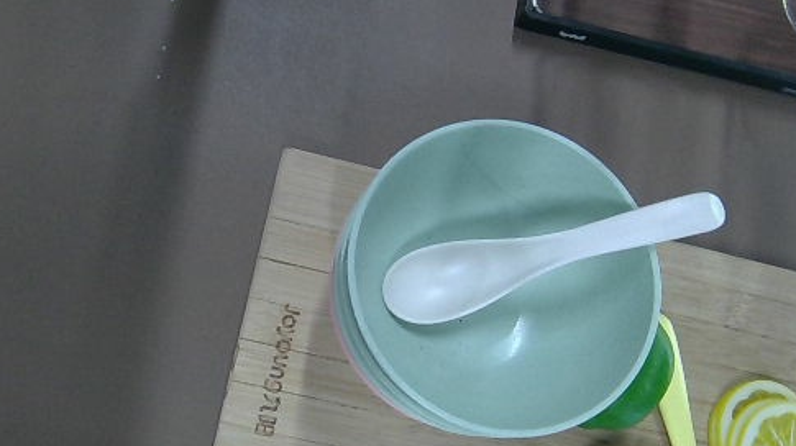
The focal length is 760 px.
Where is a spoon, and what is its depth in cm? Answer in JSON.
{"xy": [506, 276], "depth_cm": 34.8}
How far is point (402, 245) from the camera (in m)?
0.364
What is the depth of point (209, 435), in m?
0.406
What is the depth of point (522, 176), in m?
0.353
